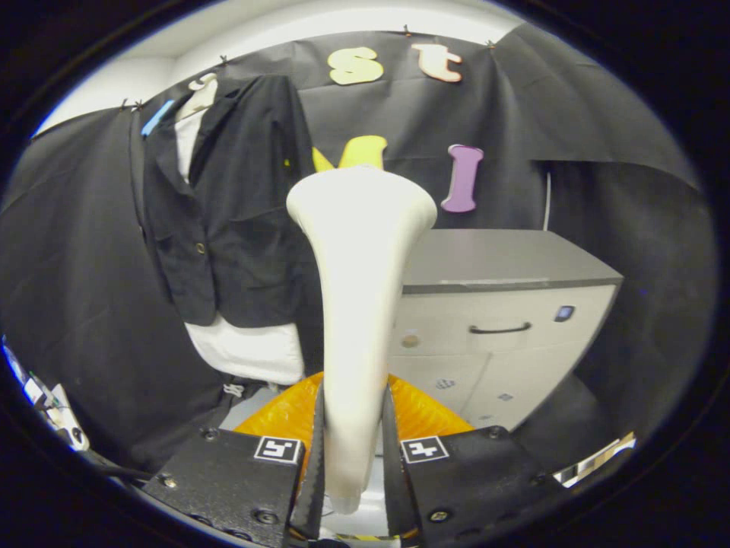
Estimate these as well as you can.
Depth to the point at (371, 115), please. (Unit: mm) around 473 millimetres
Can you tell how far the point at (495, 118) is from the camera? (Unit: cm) around 48.6 centimetres
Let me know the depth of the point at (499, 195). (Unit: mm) around 592 millimetres
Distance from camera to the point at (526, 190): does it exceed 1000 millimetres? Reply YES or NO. NO
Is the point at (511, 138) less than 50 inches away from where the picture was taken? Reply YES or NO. YES
